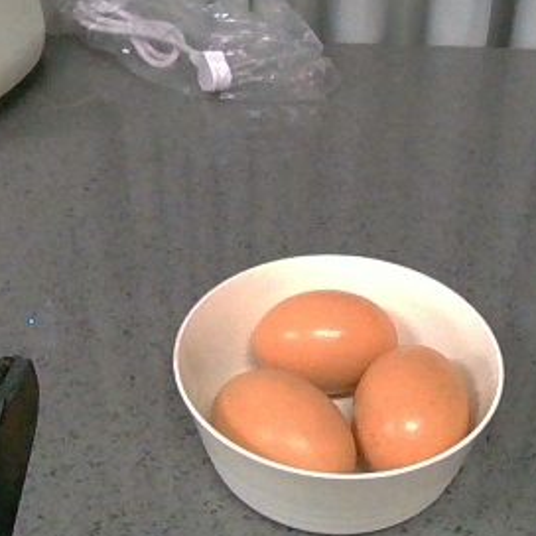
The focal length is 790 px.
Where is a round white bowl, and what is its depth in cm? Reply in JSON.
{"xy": [337, 505], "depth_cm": 25.8}
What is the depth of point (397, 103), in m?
0.613
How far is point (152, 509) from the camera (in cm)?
28.4
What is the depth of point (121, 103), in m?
0.603
